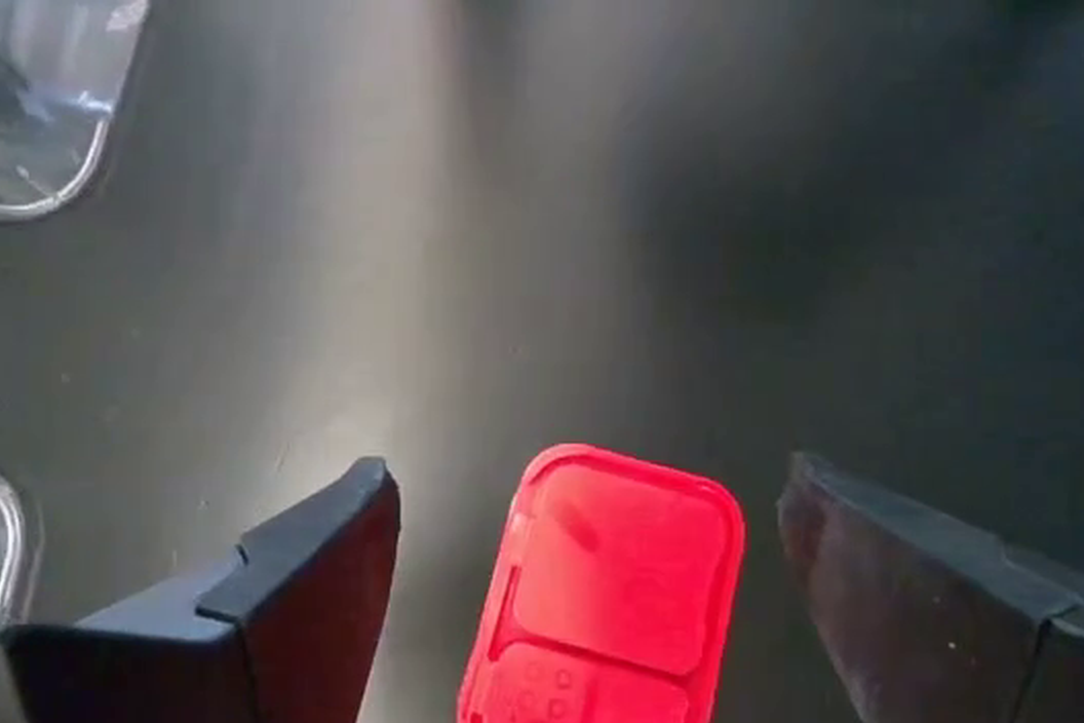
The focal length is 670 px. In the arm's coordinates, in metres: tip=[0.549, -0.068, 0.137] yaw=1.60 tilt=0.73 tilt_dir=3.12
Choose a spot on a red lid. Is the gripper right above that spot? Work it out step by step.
Red lid: pixel (608, 596)
Spot straight below the gripper: (573, 519)
Error right in the image ≈ 0.008 m
Error up in the image ≈ -0.014 m
Image right, in the arm's axes = (cos(yaw), sin(yaw)) = (cos(1.60), sin(1.60)) = (-0.029, 1.000)
Image up, in the arm's axes = (-sin(yaw), cos(yaw)) = (-1.000, -0.029)
Move = error right × image right + error up × image up = 0.008 × (-0.029, 1.000) + (-0.014) × (-1.000, -0.029) = (0.014, 0.008) m
New position = tip + move = (0.549, -0.068) + (0.014, 0.008) = (0.563, -0.060) m
Distance to move = √(0.014² + 0.008²) = 0.016 m
Lined up (within 0.02 m)? 0.016 < 0.02, so yes
